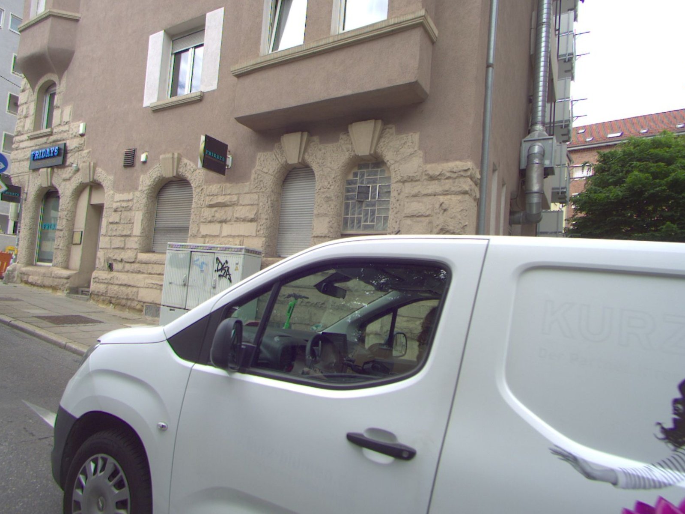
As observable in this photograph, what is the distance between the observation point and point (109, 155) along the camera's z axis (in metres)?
10.8

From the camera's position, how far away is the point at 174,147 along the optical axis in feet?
31.4

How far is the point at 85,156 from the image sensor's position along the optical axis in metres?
11.3

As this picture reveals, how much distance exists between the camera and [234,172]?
8576 mm

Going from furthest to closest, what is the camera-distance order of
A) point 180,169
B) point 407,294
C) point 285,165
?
point 180,169, point 285,165, point 407,294

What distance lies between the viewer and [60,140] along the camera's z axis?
12.1 m

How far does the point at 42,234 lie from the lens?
41.8 ft

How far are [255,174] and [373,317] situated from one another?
5.81m

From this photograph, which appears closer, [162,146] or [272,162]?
[272,162]

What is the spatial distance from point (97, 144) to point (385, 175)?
8518 mm

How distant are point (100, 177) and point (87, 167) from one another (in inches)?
20.0

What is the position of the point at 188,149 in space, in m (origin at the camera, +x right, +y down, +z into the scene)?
(-3.45, -2.31, 9.35)

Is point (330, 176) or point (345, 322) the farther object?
point (330, 176)

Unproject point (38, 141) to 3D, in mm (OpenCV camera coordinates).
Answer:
(-9411, -3415, 12692)

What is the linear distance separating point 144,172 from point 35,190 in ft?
17.2

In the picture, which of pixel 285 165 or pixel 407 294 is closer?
pixel 407 294

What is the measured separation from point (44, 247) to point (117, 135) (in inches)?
193

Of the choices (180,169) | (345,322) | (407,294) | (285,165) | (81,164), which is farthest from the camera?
(81,164)

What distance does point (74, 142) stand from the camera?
11.7 m

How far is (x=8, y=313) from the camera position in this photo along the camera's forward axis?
7.86 m

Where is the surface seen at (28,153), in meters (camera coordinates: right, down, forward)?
(-9.89, -3.13, 12.94)

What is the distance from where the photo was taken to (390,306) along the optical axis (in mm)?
3060

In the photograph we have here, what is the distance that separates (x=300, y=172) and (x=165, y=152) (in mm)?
3789
